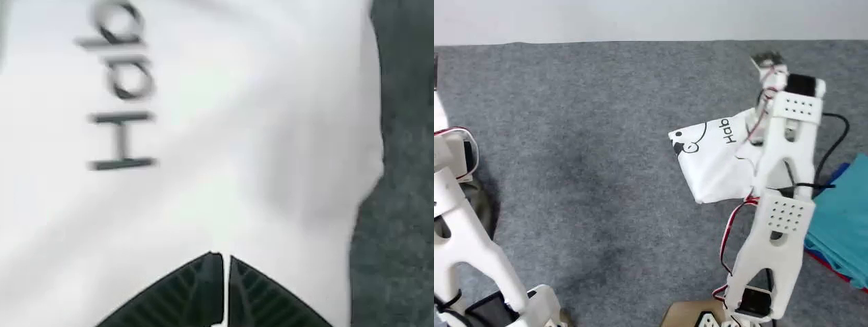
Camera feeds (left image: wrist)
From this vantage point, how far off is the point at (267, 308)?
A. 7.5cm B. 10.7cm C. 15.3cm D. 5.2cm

B

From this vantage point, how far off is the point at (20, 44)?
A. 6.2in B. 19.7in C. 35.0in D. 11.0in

A

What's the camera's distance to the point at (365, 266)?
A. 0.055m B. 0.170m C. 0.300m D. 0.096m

B

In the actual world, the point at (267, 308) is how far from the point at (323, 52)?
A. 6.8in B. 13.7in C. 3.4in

C

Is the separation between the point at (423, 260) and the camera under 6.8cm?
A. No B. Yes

A

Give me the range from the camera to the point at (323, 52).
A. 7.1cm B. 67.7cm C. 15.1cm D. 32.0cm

C

